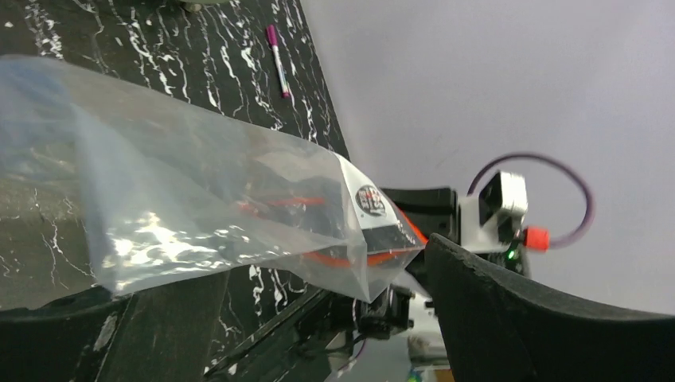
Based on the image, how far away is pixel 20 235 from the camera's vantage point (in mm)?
297

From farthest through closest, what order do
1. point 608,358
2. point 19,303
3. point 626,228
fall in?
point 626,228
point 19,303
point 608,358

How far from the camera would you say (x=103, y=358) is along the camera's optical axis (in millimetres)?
67

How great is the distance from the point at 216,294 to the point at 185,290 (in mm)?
27

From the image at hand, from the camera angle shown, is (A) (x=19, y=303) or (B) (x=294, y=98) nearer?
(A) (x=19, y=303)

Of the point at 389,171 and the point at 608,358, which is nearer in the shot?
the point at 608,358

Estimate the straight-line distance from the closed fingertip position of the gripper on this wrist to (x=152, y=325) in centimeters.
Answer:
7.9

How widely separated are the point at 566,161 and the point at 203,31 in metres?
0.659

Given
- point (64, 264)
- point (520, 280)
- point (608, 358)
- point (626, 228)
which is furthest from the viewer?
point (626, 228)

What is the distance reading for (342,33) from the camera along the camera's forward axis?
78.7 centimetres

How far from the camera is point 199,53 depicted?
0.505 meters

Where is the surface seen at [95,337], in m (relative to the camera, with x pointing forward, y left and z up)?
(0.064, 0.044, -0.027)

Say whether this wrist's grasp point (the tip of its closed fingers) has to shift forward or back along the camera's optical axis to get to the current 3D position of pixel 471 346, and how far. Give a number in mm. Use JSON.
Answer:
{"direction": "back", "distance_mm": 53}

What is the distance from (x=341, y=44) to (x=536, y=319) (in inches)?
32.17

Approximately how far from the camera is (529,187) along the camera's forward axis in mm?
657

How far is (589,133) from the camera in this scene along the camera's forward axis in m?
0.594

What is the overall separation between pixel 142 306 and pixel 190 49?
19.74 inches

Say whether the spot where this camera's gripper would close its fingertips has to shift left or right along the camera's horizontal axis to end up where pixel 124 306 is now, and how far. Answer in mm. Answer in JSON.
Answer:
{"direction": "left", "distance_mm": 42}

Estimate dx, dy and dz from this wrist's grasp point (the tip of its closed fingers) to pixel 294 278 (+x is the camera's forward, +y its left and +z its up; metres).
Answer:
(0.417, 0.059, -0.120)

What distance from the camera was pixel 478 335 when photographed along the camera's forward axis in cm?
9.1

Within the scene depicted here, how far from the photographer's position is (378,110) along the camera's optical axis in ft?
2.570

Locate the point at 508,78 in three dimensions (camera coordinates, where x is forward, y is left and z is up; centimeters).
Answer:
(63.9, -33.1, 21.7)

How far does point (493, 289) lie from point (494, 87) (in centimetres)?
67.3

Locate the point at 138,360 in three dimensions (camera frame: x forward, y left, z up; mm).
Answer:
(78, 44, -38)

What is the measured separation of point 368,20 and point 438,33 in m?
0.158

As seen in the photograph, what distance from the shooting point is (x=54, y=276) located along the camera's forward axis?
31.0 centimetres

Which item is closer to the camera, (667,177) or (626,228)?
(667,177)
